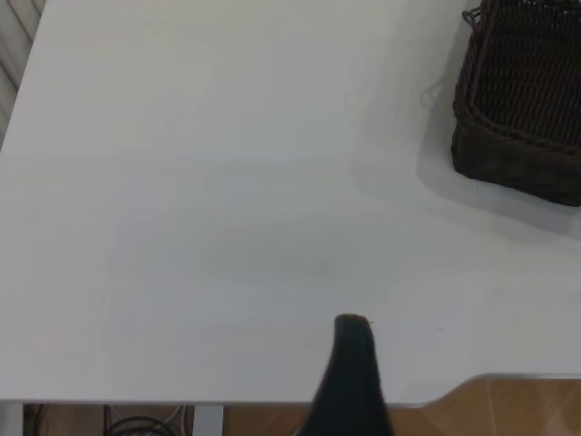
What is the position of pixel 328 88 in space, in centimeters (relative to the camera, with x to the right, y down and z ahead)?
(3.4, -14.7, 59.9)

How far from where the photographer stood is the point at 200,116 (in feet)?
1.912

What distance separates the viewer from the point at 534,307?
49.4 cm

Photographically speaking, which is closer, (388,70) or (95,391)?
(95,391)

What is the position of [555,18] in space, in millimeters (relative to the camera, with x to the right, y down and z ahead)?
(279, -223, 606)

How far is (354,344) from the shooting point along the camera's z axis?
0.108m

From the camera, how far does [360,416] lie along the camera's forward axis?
85 mm

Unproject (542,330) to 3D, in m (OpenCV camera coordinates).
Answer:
(0.212, 0.091, 0.485)

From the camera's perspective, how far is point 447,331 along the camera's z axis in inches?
19.07

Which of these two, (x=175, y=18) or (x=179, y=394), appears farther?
(x=175, y=18)

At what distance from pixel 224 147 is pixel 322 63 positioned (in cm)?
15.0

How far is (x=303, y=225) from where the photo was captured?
20.80 inches

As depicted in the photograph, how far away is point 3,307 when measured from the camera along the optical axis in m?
0.494

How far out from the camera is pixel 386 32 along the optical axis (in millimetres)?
632

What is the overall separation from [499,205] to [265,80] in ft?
0.903

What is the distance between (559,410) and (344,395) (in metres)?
1.459

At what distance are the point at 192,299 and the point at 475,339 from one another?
0.249m

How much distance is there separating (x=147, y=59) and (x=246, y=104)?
0.125 meters

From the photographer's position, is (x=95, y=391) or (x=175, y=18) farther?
(x=175, y=18)

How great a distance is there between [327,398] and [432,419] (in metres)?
1.354

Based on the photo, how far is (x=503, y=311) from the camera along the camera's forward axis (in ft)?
1.616
